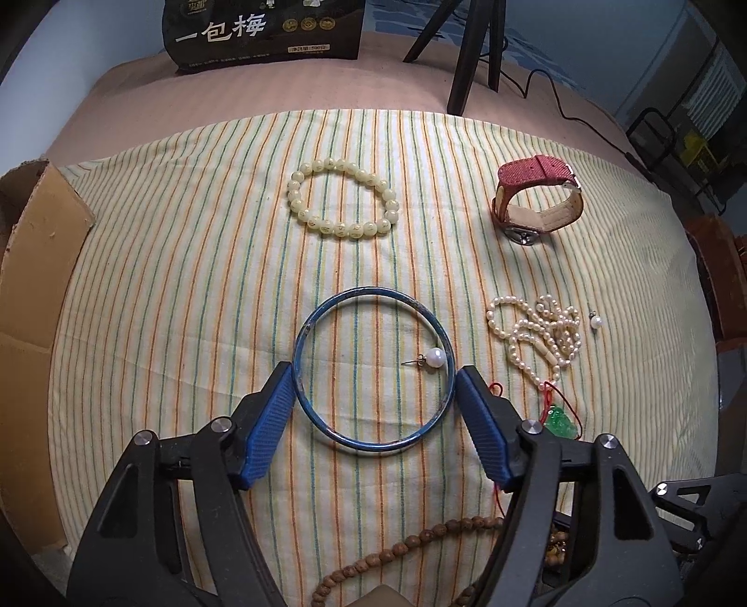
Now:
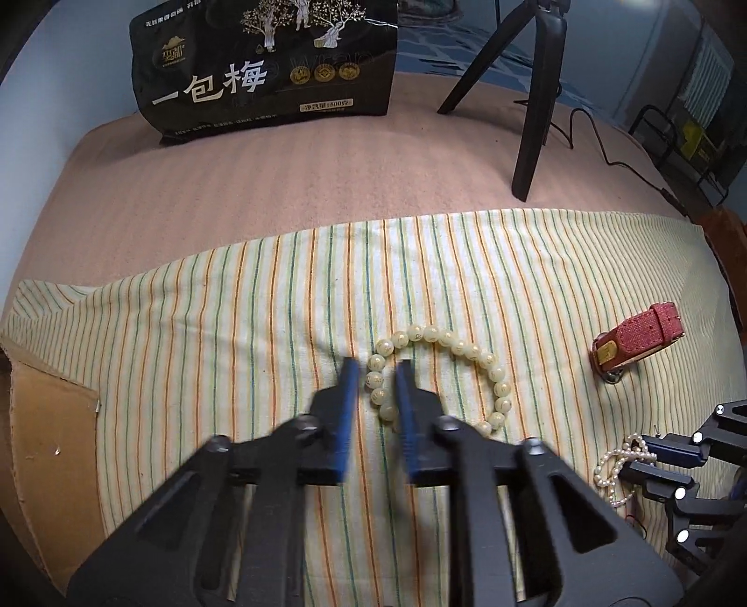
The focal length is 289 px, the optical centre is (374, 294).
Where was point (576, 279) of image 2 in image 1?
[486, 163]
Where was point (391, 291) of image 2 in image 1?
[320, 145]
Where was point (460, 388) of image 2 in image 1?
[359, 201]
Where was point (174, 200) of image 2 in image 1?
[183, 104]
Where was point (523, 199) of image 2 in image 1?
[453, 114]
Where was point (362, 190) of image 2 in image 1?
[319, 97]
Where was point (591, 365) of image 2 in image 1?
[492, 219]
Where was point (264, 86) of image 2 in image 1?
[262, 32]
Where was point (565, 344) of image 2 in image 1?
[463, 196]
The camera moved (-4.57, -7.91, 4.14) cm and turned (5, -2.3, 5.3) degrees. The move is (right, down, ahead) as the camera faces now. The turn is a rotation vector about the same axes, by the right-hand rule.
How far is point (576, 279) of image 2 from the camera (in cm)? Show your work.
Same point in image 1: (486, 163)
Lens distortion: too large to triangulate
Depth by eye ≈ 14.9 cm
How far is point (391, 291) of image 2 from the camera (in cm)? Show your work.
Same point in image 1: (320, 145)
Lens distortion: too large to triangulate
Depth by eye ≈ 13.7 cm
